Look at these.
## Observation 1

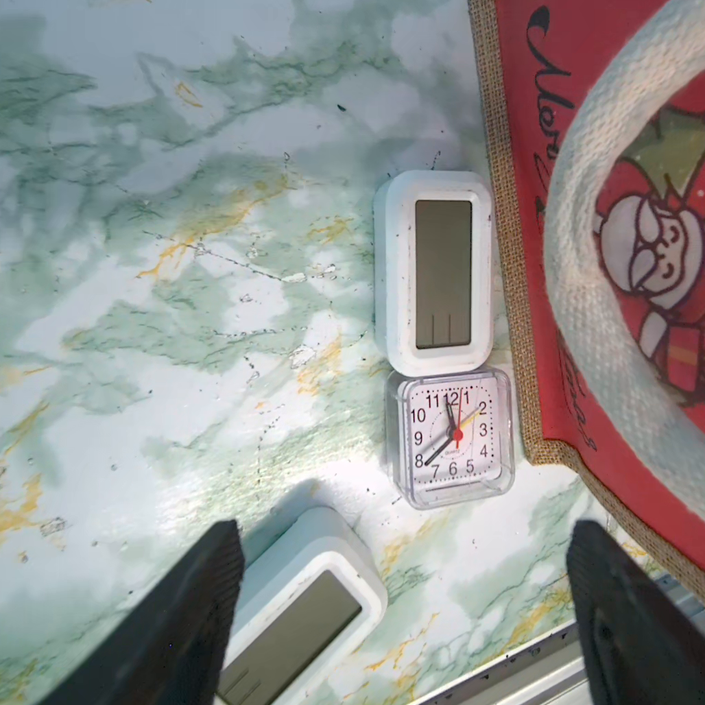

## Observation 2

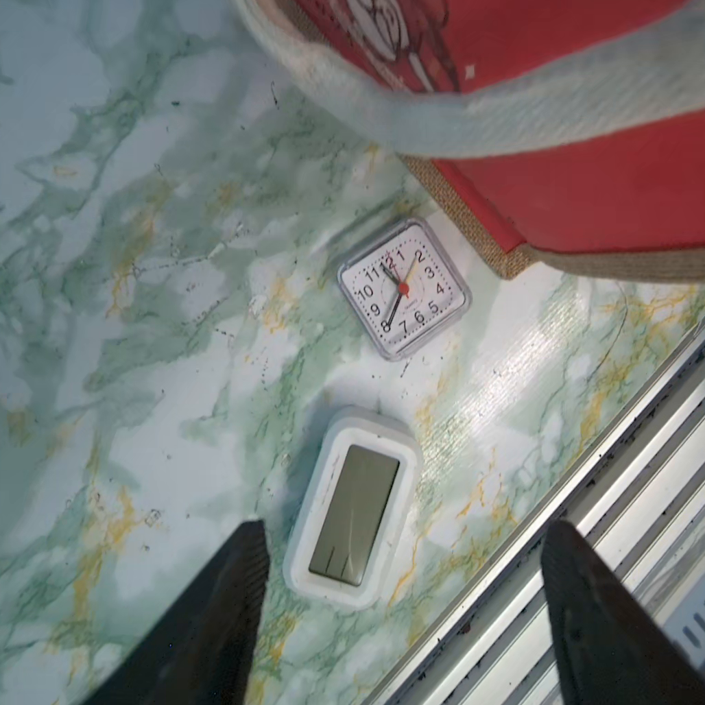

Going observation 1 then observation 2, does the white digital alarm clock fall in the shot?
yes

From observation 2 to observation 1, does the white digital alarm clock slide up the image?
yes

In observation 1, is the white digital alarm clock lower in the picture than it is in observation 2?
no

